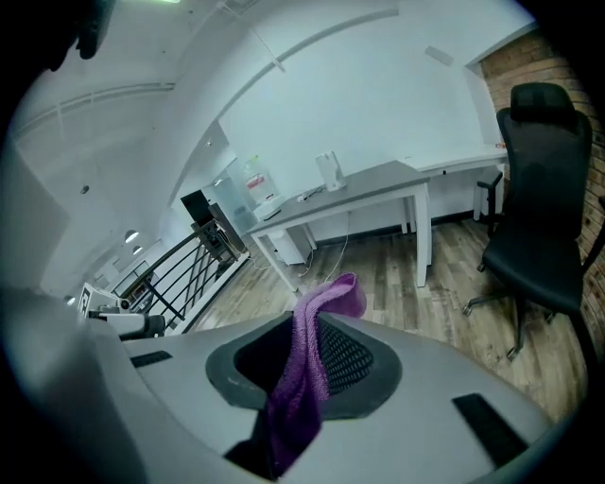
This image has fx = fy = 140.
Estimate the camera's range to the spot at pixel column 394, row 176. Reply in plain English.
Maybe 0.65m.

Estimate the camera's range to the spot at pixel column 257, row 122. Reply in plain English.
Maybe 1.22m.

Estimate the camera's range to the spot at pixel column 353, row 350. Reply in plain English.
Maybe 0.07m.

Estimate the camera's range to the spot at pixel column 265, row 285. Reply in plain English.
Maybe 1.73m.

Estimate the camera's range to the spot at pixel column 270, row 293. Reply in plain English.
Maybe 1.54m.

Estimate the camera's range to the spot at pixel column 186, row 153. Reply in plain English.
Maybe 1.75m.

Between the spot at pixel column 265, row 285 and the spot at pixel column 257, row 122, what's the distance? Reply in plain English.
Roughly 1.88m in a straight line.

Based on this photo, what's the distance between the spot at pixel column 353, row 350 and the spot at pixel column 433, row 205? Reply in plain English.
Around 1.66m.

